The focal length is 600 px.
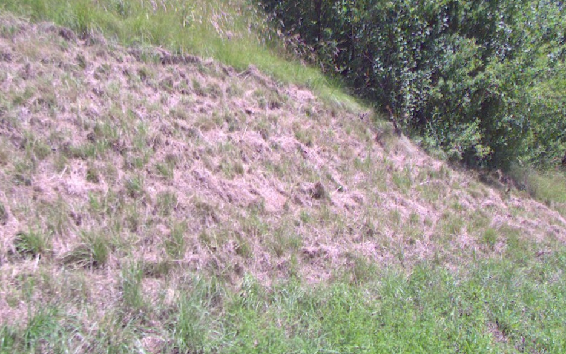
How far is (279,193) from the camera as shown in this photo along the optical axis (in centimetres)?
537

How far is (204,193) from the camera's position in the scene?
4.76 metres

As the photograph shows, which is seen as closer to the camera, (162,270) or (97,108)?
(162,270)

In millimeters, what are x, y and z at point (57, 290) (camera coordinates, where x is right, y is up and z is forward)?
(-1195, -576, 3056)

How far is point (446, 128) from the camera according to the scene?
31.3 ft

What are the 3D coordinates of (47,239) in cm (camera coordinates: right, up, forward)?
(-135, -34, 333)

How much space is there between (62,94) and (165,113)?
3.33ft

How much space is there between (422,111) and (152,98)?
5219mm

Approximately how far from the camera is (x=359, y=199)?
238 inches

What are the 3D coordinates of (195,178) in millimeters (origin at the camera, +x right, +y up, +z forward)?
(-718, -16, 4873)

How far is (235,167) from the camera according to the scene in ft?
17.8

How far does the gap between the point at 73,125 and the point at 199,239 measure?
61.9 inches

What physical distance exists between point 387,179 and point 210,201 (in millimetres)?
3226

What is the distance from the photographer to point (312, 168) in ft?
20.6

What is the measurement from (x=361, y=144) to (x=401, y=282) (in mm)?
3579

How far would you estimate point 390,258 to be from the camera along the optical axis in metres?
5.06

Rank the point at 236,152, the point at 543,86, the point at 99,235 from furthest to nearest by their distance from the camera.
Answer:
the point at 543,86 → the point at 236,152 → the point at 99,235

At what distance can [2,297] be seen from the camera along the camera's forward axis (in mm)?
2870

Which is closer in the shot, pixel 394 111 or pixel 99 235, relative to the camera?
pixel 99 235

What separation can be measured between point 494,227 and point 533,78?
15.7ft

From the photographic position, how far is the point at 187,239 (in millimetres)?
4044

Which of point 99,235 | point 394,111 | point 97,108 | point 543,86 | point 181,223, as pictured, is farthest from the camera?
point 543,86

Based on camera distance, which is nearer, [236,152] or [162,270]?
[162,270]
